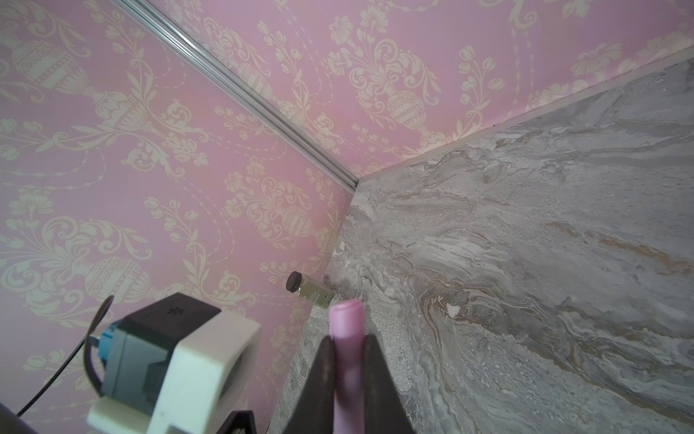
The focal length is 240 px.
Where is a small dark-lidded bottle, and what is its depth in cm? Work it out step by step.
Pixel: (302, 285)
Edge pixels: (288, 278), (331, 299)
Apparent size = √((331 − 288)² + (299 − 278)²) = 48 px
Actual size ≈ 11.4 cm
Depth = focal length × actual size / apparent size = 240 × 11.4 / 48 = 57.0 cm
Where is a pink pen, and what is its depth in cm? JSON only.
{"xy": [345, 315], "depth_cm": 9.4}
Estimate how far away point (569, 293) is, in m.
0.265
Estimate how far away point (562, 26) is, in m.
0.328
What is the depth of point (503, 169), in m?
0.403
